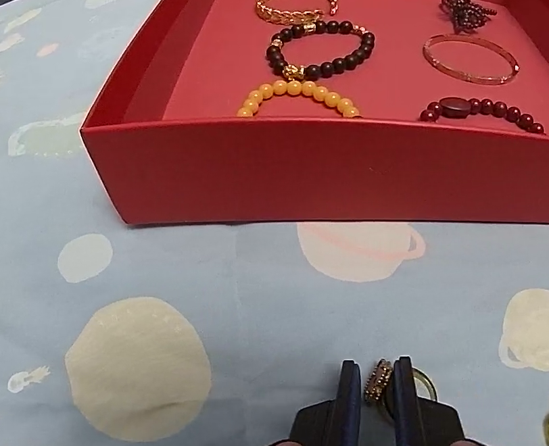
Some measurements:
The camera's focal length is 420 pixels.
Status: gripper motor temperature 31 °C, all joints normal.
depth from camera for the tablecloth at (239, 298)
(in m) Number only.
0.140
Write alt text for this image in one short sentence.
A gripper holds a small piece of jewelry in front of a red box of bracelets on a blue patterned cloth.
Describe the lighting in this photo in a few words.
Soft, fairly dim indoor light
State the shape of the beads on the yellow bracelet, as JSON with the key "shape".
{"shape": "round"}
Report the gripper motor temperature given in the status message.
31 °C
